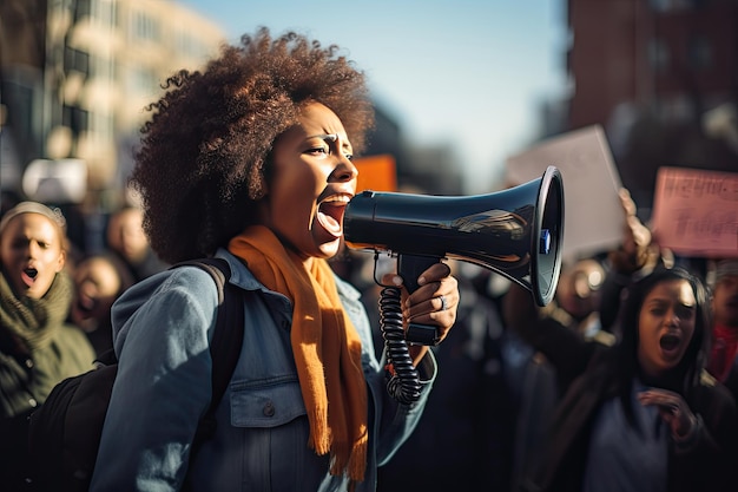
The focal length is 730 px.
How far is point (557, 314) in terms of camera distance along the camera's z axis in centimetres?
351

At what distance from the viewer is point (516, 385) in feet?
14.4

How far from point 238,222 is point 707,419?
1.91m

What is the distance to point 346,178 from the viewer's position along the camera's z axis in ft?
6.68

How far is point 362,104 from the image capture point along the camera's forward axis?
2395mm

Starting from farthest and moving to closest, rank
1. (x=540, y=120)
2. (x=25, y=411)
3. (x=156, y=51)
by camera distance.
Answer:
(x=540, y=120) > (x=156, y=51) > (x=25, y=411)

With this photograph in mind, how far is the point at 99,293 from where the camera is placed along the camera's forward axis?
11.9 feet

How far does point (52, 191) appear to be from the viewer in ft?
20.6

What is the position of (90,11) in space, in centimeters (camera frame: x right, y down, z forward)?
(-233, -196, 611)

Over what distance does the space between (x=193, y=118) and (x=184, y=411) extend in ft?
2.69

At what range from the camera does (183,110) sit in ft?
6.72

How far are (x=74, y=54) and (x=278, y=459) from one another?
7814 millimetres

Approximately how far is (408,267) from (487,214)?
25cm

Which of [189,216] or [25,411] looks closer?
[189,216]

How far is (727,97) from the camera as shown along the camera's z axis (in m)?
29.2

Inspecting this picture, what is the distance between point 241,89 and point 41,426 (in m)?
1.03

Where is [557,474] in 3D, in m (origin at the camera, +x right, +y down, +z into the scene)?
(0.76, 0.92, 2.95)

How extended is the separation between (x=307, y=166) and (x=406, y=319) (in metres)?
0.49

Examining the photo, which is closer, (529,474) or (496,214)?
(496,214)

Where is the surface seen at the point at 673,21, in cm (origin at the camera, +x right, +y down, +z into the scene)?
(1415, -1040, 3391)

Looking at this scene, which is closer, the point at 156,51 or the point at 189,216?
the point at 189,216

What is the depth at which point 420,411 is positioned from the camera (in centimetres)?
219

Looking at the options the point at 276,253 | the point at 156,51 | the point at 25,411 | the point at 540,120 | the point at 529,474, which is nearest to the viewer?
the point at 276,253
